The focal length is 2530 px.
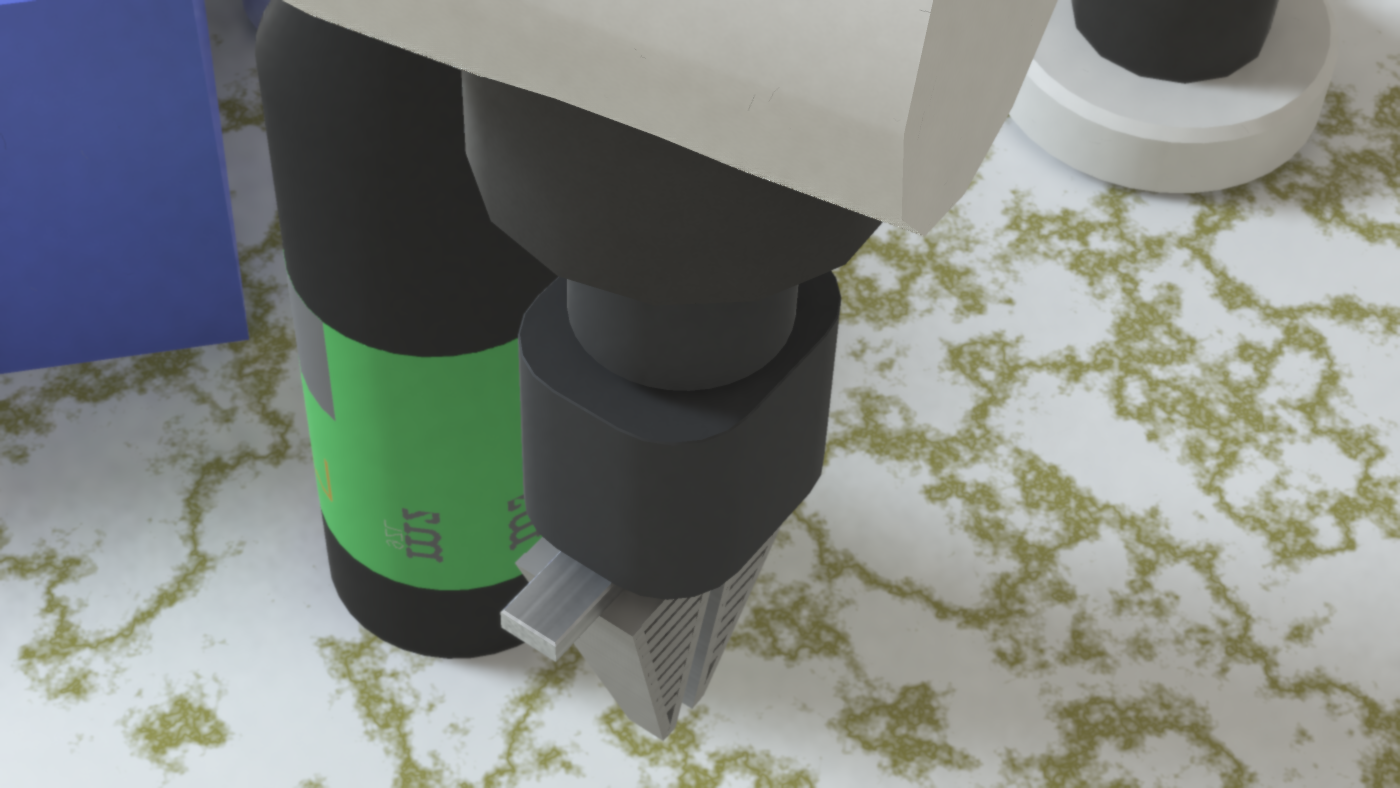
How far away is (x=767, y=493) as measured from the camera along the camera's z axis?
1.588 feet

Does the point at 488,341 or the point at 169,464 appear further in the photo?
the point at 169,464

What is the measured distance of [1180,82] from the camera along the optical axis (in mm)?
944

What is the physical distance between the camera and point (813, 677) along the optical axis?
819mm

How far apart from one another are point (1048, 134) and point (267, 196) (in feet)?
0.965

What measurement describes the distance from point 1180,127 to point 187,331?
36.7 cm

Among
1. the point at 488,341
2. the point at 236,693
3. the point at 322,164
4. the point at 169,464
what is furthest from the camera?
the point at 169,464

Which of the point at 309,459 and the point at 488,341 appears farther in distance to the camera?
the point at 309,459

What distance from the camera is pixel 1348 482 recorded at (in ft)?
2.870

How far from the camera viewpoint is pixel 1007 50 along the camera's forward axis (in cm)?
39.4

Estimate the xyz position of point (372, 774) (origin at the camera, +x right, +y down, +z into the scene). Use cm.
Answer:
(-10.3, 11.9, 79.1)

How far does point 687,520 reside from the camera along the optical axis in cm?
46.9

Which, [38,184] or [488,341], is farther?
[38,184]

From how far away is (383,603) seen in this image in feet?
2.635

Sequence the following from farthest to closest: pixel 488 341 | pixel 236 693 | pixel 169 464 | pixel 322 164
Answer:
pixel 169 464
pixel 236 693
pixel 488 341
pixel 322 164

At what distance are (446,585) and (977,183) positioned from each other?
0.287 m

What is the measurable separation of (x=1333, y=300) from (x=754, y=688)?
27.4 centimetres

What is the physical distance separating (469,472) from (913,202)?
38.9cm

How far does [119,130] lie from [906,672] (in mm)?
307

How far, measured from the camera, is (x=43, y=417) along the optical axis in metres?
0.874

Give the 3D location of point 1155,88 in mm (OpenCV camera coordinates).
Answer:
(170, -114, 942)

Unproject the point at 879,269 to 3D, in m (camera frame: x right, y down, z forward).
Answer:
(0.066, -0.046, 0.928)

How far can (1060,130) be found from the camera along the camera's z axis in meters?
0.950
